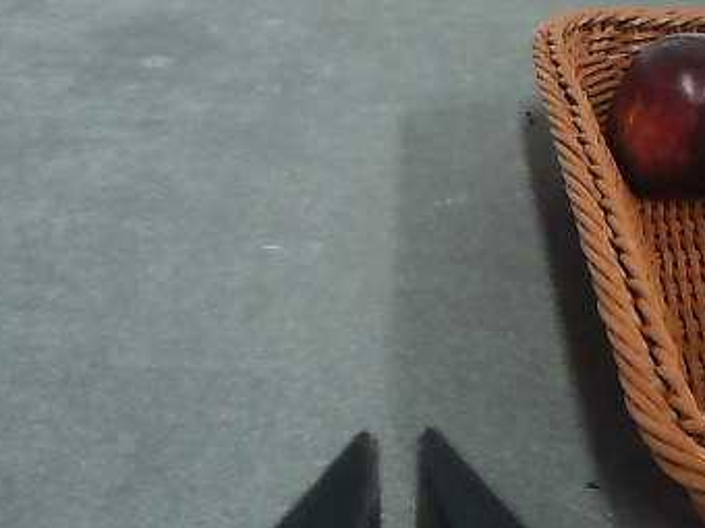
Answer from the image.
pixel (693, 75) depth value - 0.352 meters
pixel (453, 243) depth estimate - 0.381 meters
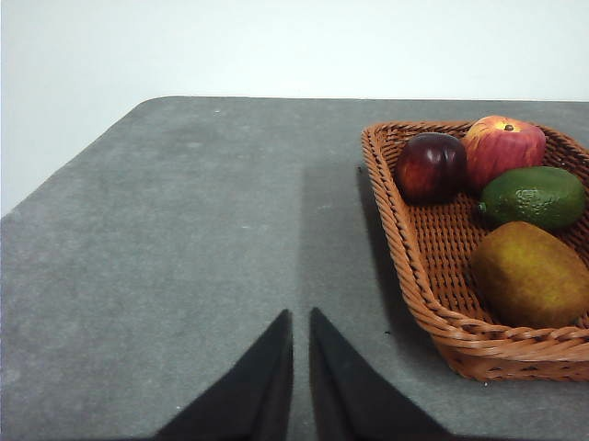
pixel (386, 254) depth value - 0.345 meters
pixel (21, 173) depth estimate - 0.777 meters
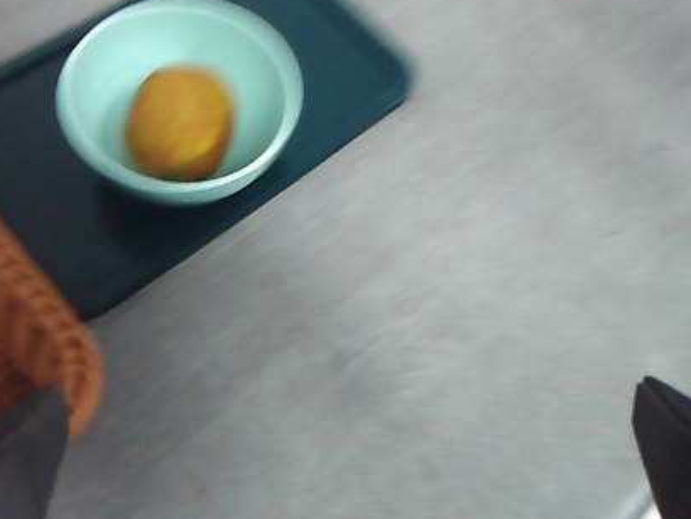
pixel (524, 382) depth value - 0.423 meters
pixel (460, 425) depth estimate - 0.410 meters
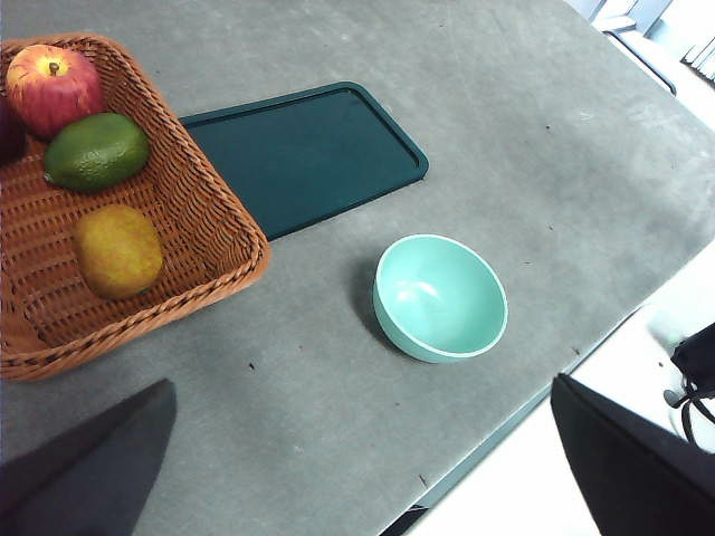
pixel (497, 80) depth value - 0.757 meters
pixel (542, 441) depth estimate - 0.446 meters
